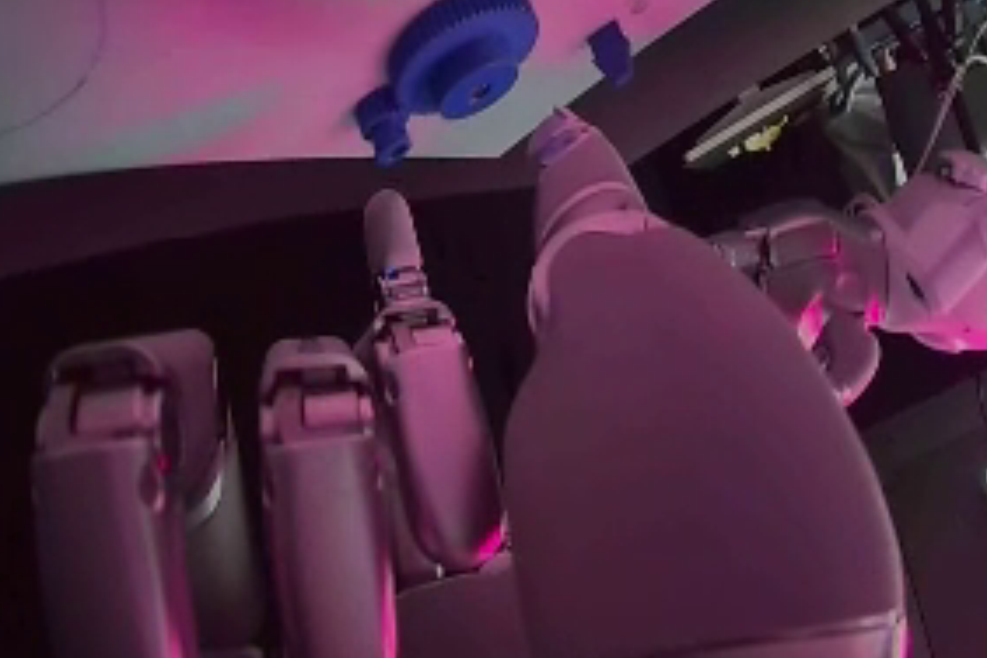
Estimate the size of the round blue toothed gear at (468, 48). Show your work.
Physical size ≈ 5.6 cm
Edges: (400, 100), (529, 4)
Size in the image = sqrt((529 - 400)^2 + (100 - 4)^2) = 161 px
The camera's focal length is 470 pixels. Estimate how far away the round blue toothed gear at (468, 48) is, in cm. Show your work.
Distance = focal length * physical size / size in the image = 470 * 5.6 / 161 = 16.3 cm
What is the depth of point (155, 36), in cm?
9.3
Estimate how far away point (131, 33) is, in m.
0.086
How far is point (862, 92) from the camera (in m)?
1.164
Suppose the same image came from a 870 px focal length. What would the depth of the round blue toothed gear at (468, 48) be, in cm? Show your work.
Distance = focal length * physical size / size in the image = 870 * 5.6 / 161 = 30.3 cm
